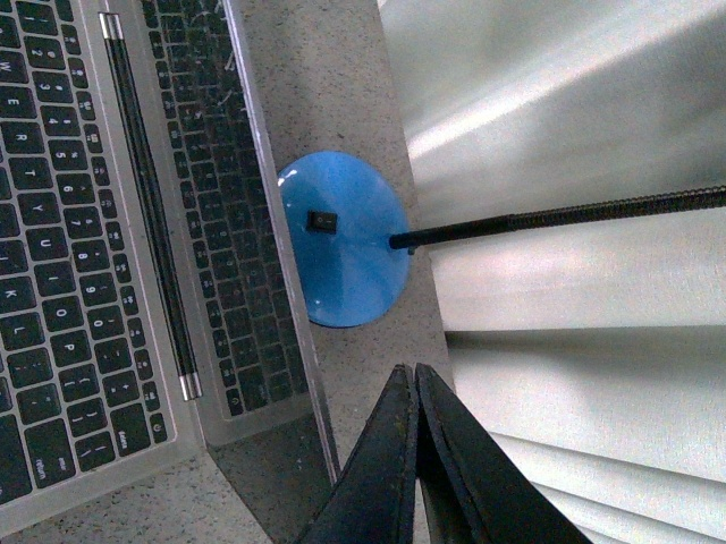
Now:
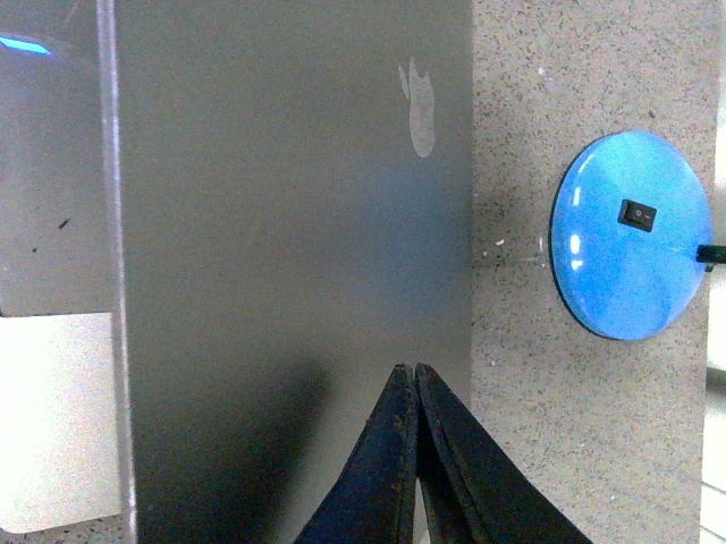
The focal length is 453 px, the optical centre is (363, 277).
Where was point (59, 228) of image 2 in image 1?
out of view
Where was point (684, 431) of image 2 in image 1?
hidden
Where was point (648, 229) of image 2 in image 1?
[333, 231]
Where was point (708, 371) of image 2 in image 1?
[446, 334]
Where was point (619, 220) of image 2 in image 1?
[308, 229]
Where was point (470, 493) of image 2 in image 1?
on the gripper
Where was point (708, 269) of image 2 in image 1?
[410, 252]
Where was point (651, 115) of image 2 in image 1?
[340, 135]
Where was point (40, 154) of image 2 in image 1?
out of view
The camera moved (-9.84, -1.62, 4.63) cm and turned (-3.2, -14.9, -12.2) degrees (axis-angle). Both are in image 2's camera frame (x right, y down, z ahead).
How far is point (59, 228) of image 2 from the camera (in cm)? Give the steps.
In image 1: out of view, so can't triangulate
Depth by eye ~ 17.5 cm
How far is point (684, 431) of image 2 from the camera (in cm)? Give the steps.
In image 1: hidden, so can't triangulate
Depth by eye ~ 34.7 cm
